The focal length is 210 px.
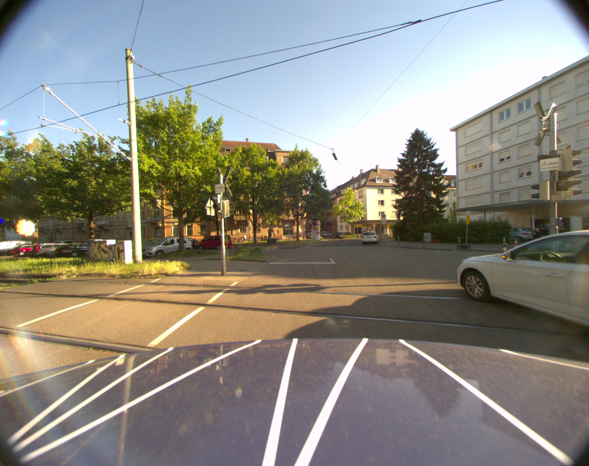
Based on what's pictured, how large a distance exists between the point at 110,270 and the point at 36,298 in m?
2.83

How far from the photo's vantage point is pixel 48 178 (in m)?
18.0

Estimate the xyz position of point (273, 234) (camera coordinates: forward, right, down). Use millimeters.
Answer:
(44851, -4709, -116)

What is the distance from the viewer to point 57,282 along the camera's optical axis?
27.6 ft

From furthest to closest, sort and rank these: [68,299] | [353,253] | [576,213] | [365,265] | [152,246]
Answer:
[576,213] → [152,246] → [353,253] → [365,265] → [68,299]

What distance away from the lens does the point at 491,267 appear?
3.95 metres

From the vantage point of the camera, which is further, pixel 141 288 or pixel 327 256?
pixel 327 256

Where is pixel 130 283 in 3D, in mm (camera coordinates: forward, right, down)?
(7556, -6042, 1767)

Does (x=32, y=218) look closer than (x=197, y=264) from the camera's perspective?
No

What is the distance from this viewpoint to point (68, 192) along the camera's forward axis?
1737 centimetres

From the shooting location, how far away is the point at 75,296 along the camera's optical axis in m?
6.07

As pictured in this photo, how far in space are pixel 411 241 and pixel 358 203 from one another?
2655 centimetres

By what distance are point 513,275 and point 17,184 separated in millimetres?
33114

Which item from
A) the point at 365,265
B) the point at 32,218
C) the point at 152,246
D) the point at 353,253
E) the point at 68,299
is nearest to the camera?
the point at 68,299

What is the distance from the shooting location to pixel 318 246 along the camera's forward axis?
24700 mm

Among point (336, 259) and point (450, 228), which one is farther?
point (450, 228)

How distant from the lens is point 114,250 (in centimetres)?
1050

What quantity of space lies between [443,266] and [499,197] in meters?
32.4

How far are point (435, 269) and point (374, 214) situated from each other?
44.1 m

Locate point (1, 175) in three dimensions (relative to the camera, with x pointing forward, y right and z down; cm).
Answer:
(1750, -2485, -503)

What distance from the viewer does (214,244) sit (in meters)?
27.5

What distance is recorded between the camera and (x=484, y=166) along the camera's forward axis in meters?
32.0

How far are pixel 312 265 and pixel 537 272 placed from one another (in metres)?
7.88
